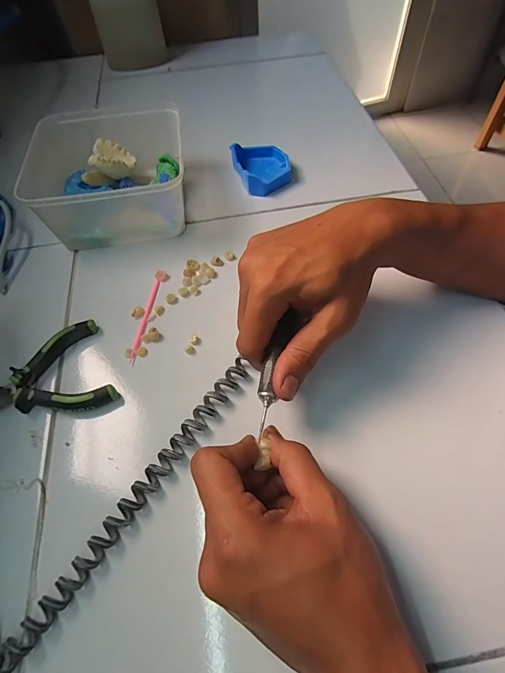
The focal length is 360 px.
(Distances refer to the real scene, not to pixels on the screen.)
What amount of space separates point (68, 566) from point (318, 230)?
0.274m

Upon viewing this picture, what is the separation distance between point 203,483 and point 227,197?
347 millimetres

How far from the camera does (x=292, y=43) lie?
2.106 ft

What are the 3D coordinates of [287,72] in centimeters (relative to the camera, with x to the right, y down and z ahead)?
(6.2, -47.3, 64.9)

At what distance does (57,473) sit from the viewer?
0.270 meters

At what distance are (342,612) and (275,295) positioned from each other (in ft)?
0.563

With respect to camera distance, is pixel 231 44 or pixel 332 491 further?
pixel 231 44

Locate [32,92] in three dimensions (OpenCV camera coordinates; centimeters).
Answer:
(-36.4, -40.4, 60.0)

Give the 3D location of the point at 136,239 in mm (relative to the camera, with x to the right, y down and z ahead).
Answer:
(-128, -107, 399)

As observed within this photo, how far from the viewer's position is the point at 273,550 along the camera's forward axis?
17.2 centimetres

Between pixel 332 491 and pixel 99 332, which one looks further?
pixel 99 332

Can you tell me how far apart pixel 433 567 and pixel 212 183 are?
1.432ft

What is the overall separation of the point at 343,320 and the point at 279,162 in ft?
0.985

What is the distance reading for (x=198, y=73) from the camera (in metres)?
0.631

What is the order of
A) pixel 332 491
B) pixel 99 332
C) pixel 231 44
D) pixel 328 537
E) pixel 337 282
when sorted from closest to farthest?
pixel 328 537
pixel 332 491
pixel 337 282
pixel 99 332
pixel 231 44

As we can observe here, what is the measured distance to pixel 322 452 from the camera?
0.268 m

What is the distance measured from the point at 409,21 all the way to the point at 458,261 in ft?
5.346

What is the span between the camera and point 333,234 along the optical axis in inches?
9.69

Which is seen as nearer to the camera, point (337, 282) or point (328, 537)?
point (328, 537)

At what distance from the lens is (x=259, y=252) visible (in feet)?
0.843

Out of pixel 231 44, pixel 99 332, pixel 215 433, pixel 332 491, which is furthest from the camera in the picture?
pixel 231 44

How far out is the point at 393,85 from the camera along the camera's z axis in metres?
1.716

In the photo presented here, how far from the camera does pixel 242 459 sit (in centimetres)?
21.6
